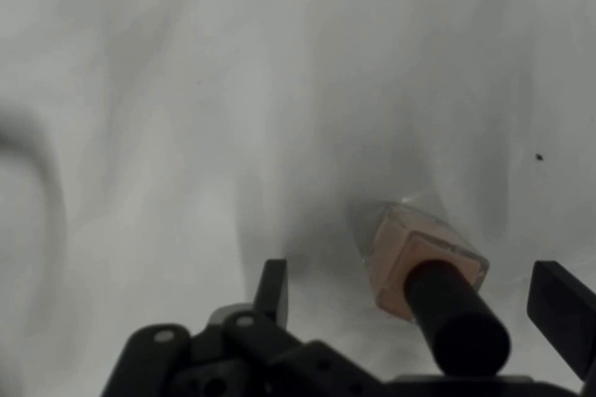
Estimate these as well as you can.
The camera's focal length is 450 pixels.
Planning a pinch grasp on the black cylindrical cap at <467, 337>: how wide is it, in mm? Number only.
16
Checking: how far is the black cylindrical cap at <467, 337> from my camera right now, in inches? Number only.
4
